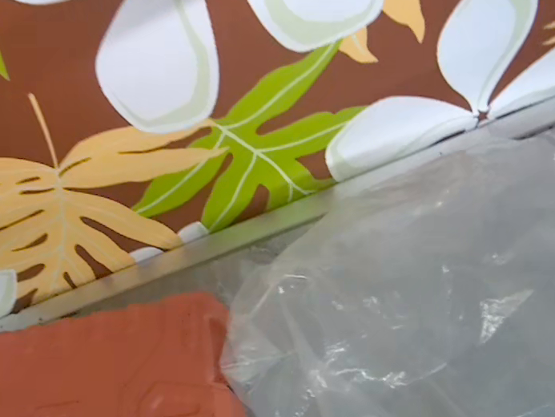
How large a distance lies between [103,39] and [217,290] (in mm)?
191

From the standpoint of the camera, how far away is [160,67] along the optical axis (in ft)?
1.13

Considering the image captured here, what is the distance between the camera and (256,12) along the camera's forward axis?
13.43 inches

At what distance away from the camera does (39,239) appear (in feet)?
1.36

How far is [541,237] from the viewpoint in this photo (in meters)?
0.38

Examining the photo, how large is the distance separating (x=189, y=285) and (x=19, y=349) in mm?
136

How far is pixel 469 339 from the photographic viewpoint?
354 mm

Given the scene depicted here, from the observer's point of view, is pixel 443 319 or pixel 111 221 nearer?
pixel 443 319

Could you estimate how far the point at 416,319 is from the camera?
14.45 inches

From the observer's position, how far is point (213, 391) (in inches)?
11.82

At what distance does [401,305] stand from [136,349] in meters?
0.17

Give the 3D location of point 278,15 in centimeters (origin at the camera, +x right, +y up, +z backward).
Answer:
(-0.3, 11.4, -34.8)

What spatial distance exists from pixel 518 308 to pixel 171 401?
8.12 inches

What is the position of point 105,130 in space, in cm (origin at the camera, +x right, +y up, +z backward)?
(-12.3, 5.2, -36.3)

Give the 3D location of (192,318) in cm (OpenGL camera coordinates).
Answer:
(-5.4, -6.3, -33.0)

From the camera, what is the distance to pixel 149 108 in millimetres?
362

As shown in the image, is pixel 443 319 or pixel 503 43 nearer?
pixel 443 319

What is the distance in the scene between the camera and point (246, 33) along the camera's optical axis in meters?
0.35

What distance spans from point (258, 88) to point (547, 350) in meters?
0.22

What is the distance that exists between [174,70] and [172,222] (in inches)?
5.51
